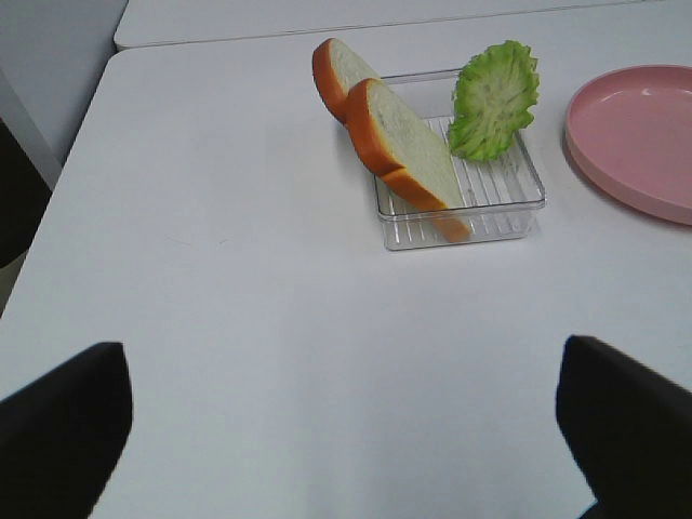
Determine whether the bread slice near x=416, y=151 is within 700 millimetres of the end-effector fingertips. yes
